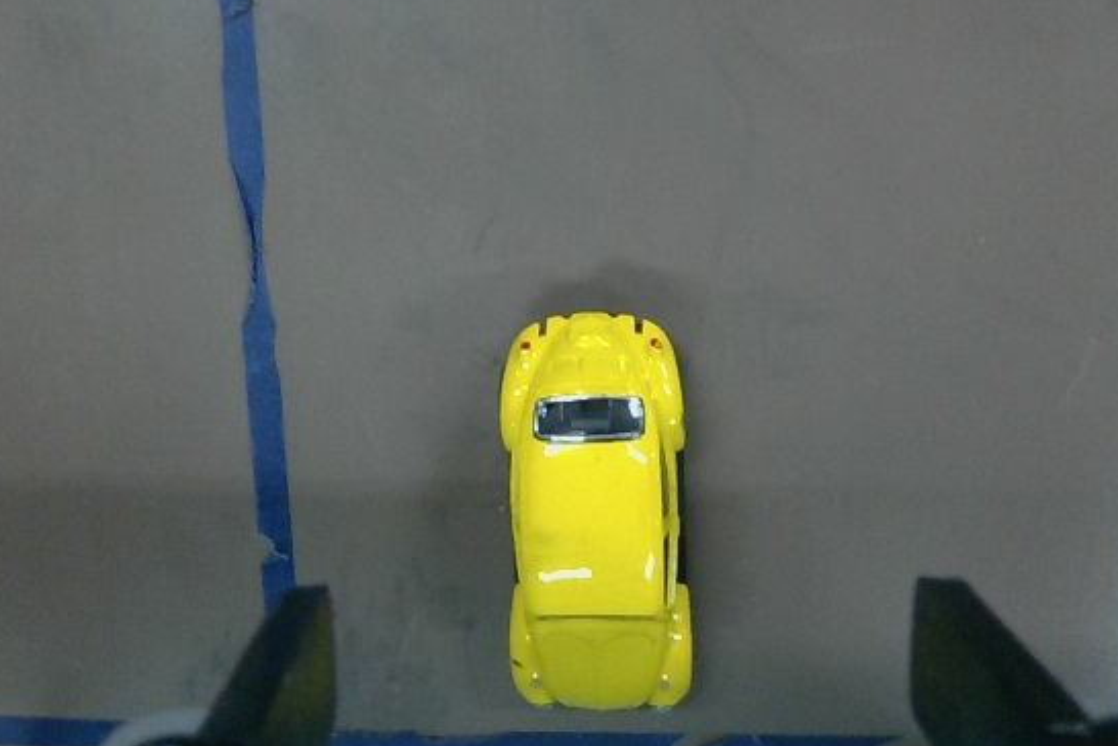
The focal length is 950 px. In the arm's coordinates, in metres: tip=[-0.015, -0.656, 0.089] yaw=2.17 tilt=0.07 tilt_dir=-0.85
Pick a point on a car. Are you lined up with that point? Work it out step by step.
Car: at (590, 380)
Where the gripper would land: (618, 488)
Gap right in the picture: about -0.006 m
Gap up in the picture: about 0.023 m
Picture right, in the arm's axes = (cos(yaw), sin(yaw)) = (cos(2.17), sin(2.17)) = (-0.564, 0.826)
Picture up, in the arm's axes = (-sin(yaw), cos(yaw)) = (-0.826, -0.564)
Move = gap right * picture right + gap up * picture up = -0.006 * (-0.564, 0.826) + 0.023 * (-0.826, -0.564) = (-0.016, -0.018) m
New position = tip + move = (-0.015, -0.656) + (-0.016, -0.018) = (-0.031, -0.674) m
Distance to move = sqrt((-0.016)^2 + (-0.018)^2) = 0.024 m
Lined up (within 0.02 m)? 0.024 >= 0.02, so no
